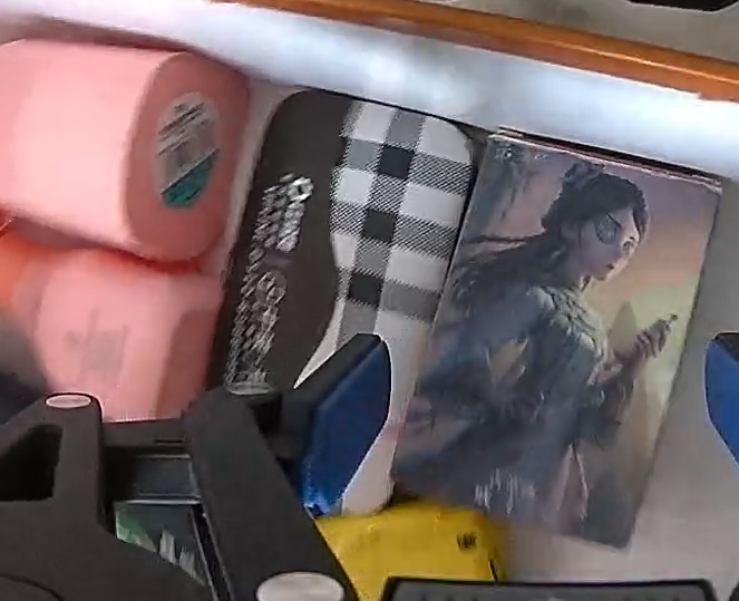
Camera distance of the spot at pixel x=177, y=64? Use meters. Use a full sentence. The distance between the lens and the spot at pixel x=177, y=64 is 0.185 m.
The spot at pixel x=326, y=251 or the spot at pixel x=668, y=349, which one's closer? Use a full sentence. Measured from the camera, the closer of the spot at pixel x=668, y=349 and the spot at pixel x=326, y=251 is the spot at pixel x=668, y=349.
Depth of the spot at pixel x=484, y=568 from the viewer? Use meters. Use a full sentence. The camera's distance to the spot at pixel x=484, y=568 comes out to 0.185 m.
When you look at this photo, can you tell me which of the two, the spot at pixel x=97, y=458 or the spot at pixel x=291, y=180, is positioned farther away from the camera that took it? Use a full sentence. Comparing the spot at pixel x=97, y=458 with the spot at pixel x=291, y=180, the object at greater depth is the spot at pixel x=291, y=180.
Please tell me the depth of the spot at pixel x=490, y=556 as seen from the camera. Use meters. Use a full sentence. The depth of the spot at pixel x=490, y=556 is 0.188 m.
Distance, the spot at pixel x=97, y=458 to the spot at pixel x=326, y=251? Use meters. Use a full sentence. The vector from the spot at pixel x=97, y=458 to the spot at pixel x=326, y=251 has a length of 0.111 m.
